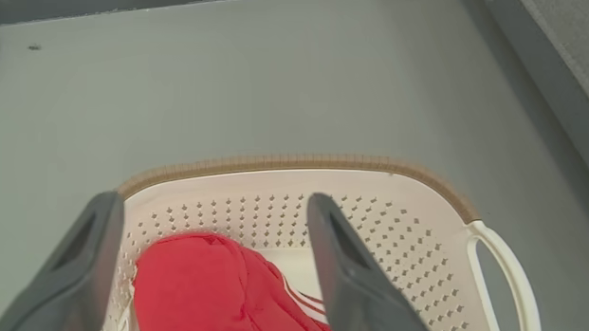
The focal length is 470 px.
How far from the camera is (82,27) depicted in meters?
0.61

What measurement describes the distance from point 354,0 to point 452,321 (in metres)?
0.49

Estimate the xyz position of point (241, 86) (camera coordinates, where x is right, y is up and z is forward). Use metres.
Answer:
(-0.068, 0.100, 0.596)

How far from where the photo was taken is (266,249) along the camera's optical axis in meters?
0.46

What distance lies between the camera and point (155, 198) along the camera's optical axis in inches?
14.01

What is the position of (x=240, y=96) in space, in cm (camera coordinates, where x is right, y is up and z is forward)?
(-6.8, 8.7, 58.7)

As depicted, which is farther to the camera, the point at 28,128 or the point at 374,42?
the point at 374,42

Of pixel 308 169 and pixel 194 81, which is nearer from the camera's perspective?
pixel 308 169

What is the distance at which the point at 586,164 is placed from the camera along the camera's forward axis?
0.54 meters

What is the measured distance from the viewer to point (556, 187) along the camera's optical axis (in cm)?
58.0

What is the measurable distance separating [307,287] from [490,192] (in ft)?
0.82

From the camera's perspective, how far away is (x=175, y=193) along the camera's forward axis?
363 mm

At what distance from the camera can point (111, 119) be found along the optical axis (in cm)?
54.2

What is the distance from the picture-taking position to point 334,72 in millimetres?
628

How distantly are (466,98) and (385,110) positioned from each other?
108 mm

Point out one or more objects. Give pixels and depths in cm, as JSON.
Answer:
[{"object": "basket", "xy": [285, 162], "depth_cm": 36.8}]

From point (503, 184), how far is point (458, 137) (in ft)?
0.24

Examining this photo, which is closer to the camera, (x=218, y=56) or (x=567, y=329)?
(x=567, y=329)
